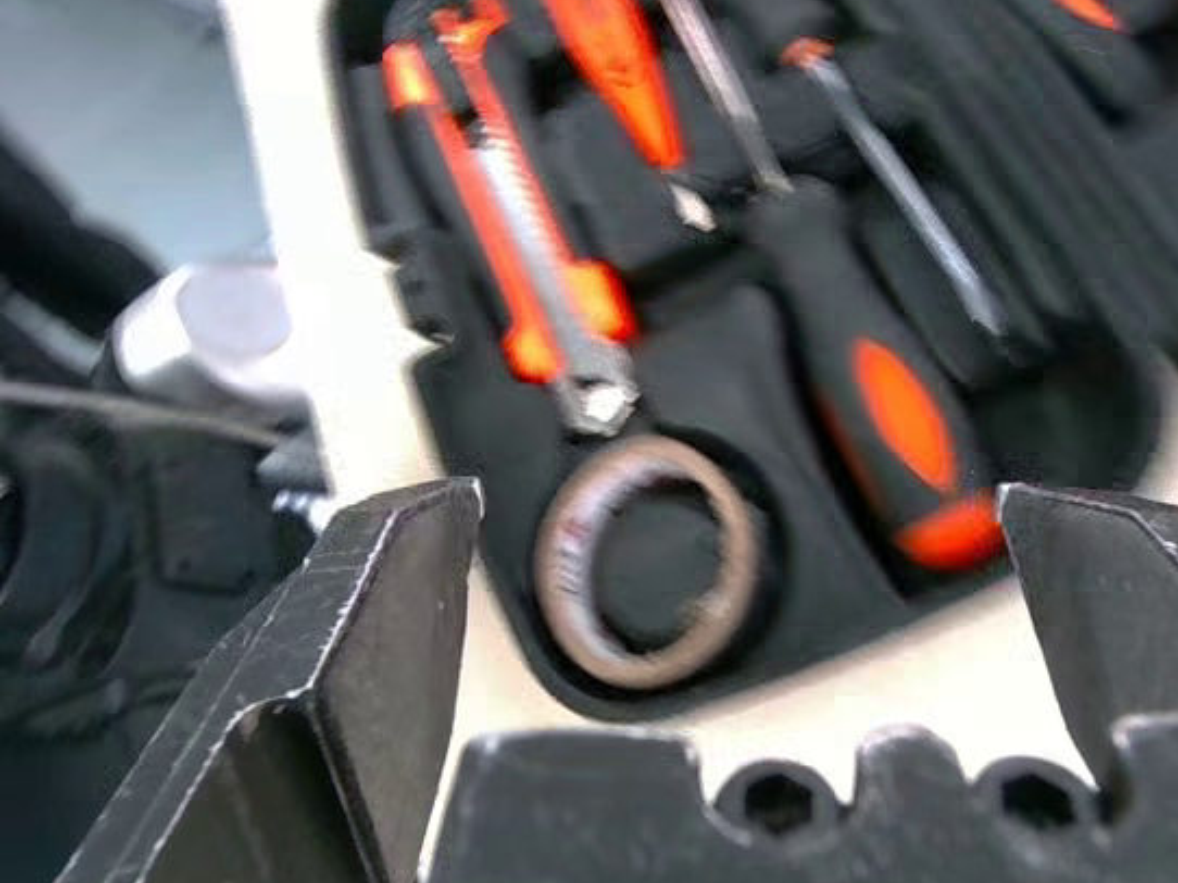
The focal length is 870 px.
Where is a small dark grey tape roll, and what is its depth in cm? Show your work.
Location: (635, 466)
Edge pixels: (562, 650), (731, 481)
Size in the image = √((731 − 562)² + (650 − 481)²) = 239 px
Actual size ≈ 4.8 cm
Depth = focal length × actual size ÷ size in the image = 870 × 4.8 ÷ 239 = 17.5 cm
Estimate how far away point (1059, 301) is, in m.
0.17
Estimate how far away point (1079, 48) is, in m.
0.18
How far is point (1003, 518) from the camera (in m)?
0.11
